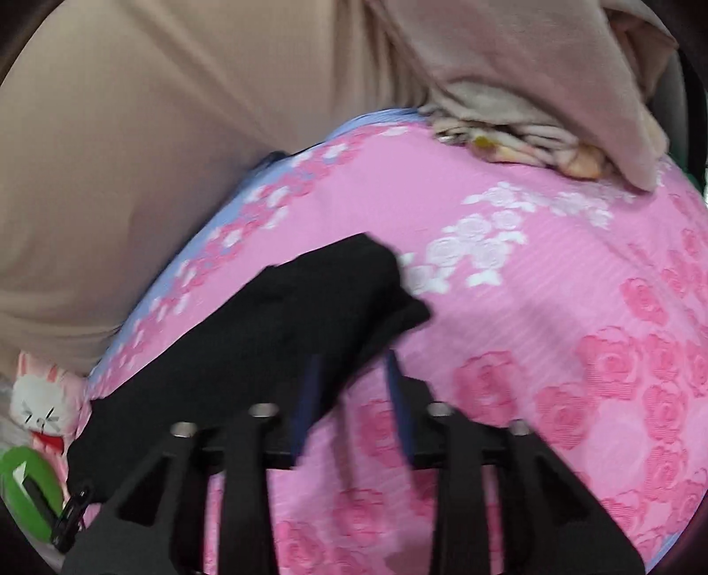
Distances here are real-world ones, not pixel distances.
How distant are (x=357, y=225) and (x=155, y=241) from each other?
0.410 meters

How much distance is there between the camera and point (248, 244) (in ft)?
1.044

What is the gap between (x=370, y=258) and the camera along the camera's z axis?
167mm

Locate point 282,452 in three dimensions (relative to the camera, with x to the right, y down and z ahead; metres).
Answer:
(-0.020, 0.045, 0.062)

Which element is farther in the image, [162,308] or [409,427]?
[162,308]

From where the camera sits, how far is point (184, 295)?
0.351 metres

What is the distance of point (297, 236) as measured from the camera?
0.878 ft

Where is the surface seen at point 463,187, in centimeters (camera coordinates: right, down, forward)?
(8.7, -8.0, 19.3)

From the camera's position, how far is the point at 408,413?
78 mm

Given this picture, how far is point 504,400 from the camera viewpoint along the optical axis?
10.3 cm

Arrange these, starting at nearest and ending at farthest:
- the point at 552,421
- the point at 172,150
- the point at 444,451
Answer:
the point at 444,451 → the point at 552,421 → the point at 172,150

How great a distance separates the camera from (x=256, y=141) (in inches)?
14.40

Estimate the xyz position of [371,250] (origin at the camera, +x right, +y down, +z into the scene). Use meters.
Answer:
(0.011, -0.024, 0.171)

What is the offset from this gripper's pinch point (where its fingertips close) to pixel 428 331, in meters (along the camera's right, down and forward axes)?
(0.040, -0.012, 0.015)

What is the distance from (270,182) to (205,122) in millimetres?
147

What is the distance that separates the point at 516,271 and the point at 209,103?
16.36 inches

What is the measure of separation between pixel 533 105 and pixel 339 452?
12.84 inches

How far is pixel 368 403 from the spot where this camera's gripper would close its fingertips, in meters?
0.028

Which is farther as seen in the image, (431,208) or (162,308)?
(162,308)

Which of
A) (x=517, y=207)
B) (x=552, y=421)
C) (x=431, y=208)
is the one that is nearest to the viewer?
(x=552, y=421)

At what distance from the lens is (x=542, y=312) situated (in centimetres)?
11.4

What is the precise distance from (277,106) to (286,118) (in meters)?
0.025

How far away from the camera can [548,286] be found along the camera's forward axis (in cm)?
11.9

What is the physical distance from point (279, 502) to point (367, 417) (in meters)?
0.080

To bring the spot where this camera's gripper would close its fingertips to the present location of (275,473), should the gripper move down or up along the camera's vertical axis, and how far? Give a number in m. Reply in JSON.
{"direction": "down", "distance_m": 0.078}

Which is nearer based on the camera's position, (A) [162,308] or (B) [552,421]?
(B) [552,421]

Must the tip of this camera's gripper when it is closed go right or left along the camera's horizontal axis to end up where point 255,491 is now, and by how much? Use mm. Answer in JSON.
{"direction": "left", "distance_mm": 24}
